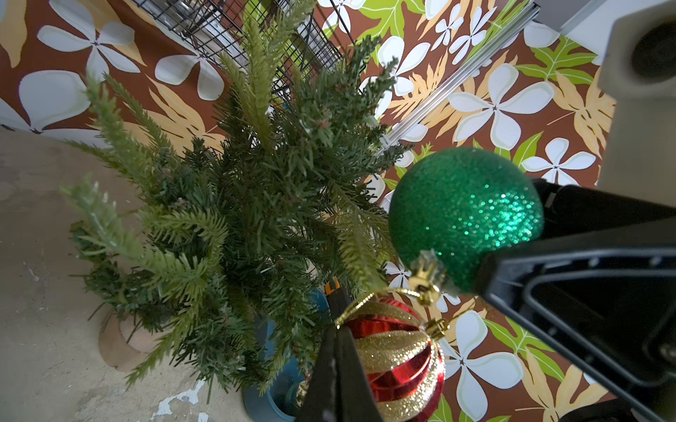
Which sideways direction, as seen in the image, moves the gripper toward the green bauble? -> right
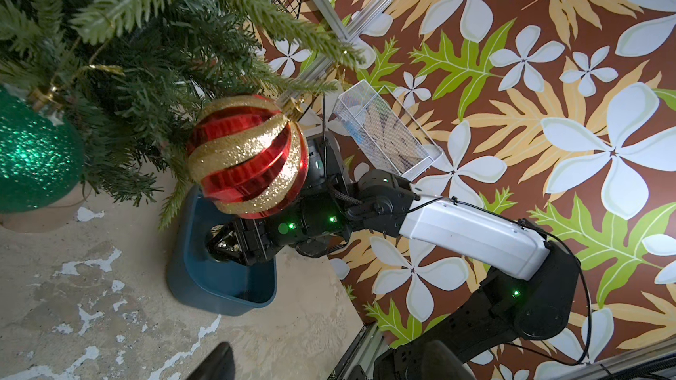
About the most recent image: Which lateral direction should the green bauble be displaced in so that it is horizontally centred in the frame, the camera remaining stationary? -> right
